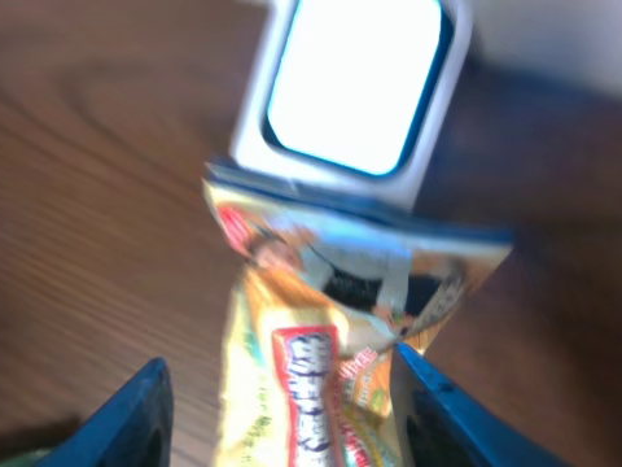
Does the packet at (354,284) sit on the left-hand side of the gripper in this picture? No
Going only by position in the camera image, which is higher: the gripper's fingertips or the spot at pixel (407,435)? The gripper's fingertips
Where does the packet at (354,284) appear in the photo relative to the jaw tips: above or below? Above
